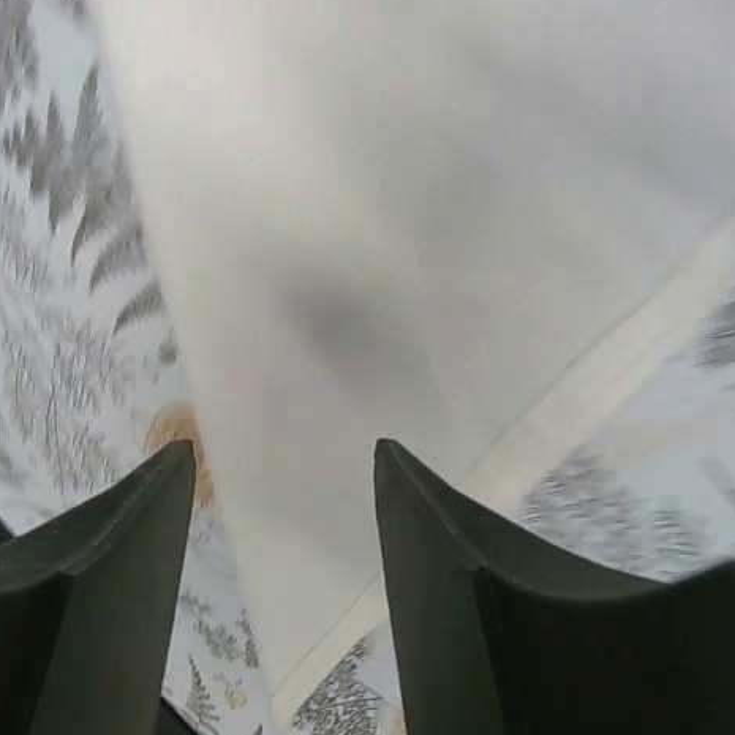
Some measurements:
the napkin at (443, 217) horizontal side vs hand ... Right
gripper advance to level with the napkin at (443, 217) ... 2.6 inches
